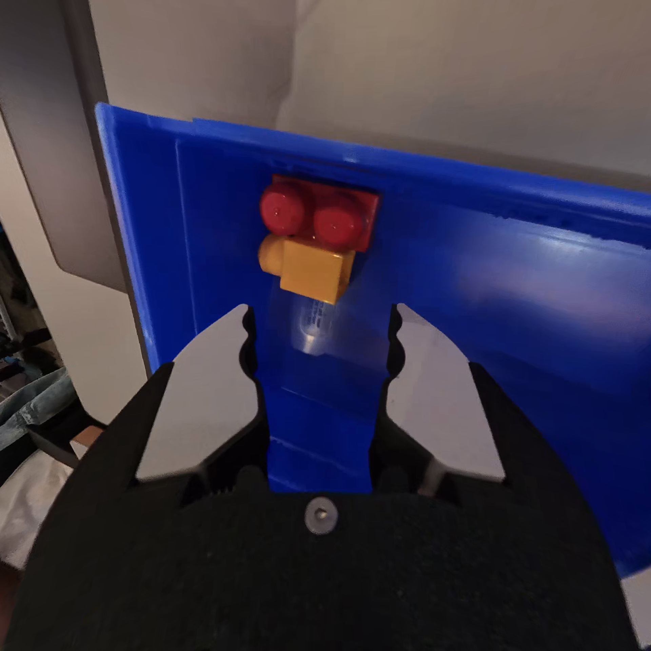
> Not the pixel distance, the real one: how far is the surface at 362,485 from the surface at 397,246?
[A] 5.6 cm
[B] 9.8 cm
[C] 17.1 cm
C
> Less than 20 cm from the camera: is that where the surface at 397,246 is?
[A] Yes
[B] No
A
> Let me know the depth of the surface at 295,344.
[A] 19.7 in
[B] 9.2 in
B
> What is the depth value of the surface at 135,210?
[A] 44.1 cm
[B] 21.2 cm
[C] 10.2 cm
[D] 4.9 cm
C
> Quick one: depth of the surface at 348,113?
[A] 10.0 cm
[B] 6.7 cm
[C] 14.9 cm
C
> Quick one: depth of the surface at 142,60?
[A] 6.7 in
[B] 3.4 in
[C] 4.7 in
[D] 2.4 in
A
